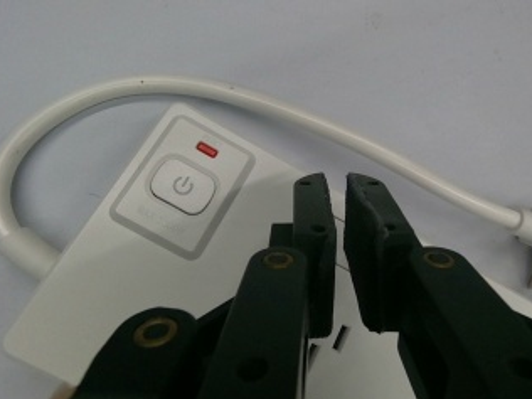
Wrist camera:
The camera is staying still. Which way should the power button move so it's centred from side to side in the photo?
Answer:
right
For the small red light at pixel column 207, row 150 to reach the location of the power button at pixel column 184, row 187, what distances along the camera's left/right, up/down and forward/back are needed? I need it in metres. Count right and down and forward as positive.
Answer:
[-0.006, 0.012, -0.005]
vertically in the picture, does the small red light go down or up to reach the power strip?
Answer:
down
